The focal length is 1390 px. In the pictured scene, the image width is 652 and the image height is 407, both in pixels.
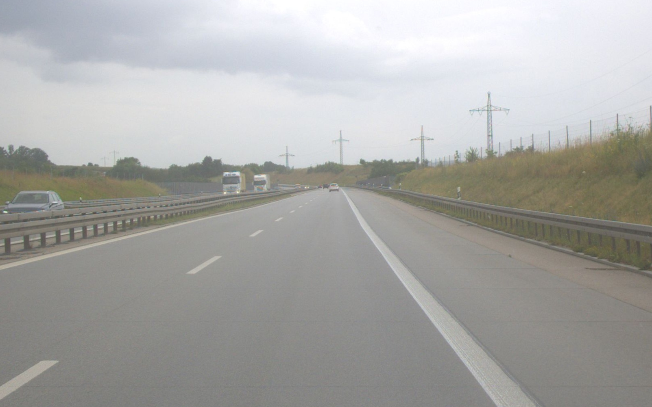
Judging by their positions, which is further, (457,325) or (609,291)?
(609,291)

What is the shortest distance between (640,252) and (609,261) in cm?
193

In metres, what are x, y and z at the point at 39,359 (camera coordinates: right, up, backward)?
(-2.48, -1.34, -12.08)

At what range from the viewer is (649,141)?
42.4 m

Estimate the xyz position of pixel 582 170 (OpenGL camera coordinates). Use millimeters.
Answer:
(9495, 1212, -51460)

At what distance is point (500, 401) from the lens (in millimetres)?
9710

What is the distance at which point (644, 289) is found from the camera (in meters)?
20.1

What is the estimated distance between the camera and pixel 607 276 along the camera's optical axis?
2329 cm

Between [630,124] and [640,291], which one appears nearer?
[640,291]

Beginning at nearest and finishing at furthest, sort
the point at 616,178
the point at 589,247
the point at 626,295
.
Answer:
the point at 626,295 → the point at 589,247 → the point at 616,178

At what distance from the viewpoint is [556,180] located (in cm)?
5596

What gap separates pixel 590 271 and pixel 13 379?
15496 millimetres

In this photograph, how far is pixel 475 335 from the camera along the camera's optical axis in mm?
14108

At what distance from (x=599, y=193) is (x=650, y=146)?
7.21 ft

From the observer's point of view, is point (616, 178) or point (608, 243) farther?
point (616, 178)

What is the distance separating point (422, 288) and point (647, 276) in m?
4.78

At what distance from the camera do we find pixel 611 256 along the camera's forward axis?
2758cm

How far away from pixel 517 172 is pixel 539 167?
24.3 feet

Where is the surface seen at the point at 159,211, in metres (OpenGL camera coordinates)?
(-6.40, -0.33, -53.58)

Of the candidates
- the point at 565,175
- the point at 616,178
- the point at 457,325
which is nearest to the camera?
the point at 457,325

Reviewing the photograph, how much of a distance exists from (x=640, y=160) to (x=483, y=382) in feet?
105

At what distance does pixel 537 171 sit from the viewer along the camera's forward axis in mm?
64201

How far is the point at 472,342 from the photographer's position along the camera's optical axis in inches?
531
